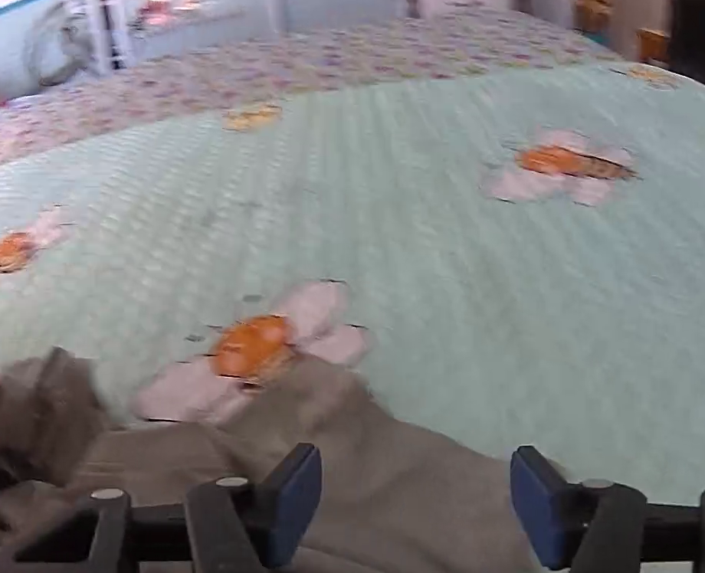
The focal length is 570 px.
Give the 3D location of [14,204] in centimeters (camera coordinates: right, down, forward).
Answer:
(-45.6, -11.4, 66.4)

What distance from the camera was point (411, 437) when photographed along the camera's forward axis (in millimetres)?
243

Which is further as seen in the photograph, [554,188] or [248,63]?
[248,63]

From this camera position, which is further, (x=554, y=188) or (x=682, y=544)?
(x=554, y=188)

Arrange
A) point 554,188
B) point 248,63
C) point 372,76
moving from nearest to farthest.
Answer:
point 554,188 < point 372,76 < point 248,63

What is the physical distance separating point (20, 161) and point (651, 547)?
1036 millimetres

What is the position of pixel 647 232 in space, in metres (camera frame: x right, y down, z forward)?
(0.213, -0.042, 0.375)

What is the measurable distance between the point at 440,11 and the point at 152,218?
2093 millimetres

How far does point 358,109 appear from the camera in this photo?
0.725 meters

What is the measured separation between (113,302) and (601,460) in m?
0.343

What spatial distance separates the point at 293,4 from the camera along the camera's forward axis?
2.210 meters

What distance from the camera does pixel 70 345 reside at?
1.181 feet

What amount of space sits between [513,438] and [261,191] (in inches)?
14.29

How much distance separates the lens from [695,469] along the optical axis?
0.207 metres

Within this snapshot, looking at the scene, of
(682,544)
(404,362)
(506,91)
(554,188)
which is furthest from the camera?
(506,91)

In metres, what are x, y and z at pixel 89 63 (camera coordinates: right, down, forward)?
(-1.220, -1.016, 2.271)

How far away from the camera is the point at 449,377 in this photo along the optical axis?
11.28 inches

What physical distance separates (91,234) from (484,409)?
426mm

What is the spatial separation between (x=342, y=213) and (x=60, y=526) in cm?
39.9

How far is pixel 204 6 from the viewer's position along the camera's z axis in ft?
7.163

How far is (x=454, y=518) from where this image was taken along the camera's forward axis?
7.86 inches

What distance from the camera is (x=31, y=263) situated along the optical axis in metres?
0.491

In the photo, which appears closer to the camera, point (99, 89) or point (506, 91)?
point (506, 91)
